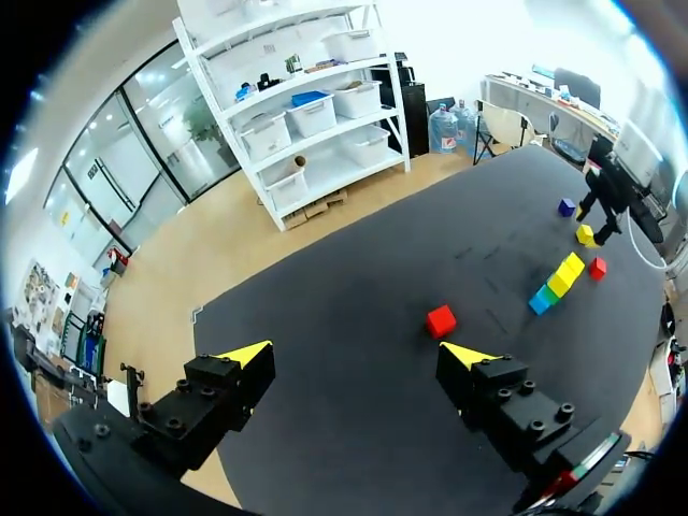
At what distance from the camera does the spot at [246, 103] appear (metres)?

about 0.92 m

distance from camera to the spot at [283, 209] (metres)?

about 1.50 m

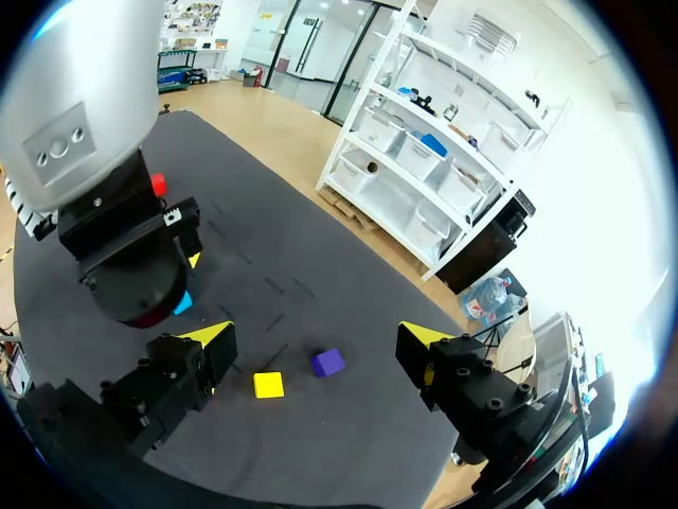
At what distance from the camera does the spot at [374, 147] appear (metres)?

about 1.34 m

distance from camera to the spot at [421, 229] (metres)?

about 1.43 m

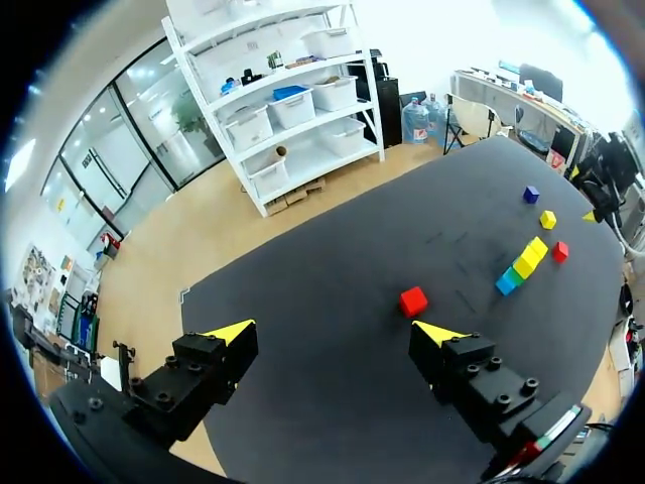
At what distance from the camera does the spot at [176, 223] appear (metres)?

about 1.87 m

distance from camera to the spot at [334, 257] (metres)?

about 0.38 m

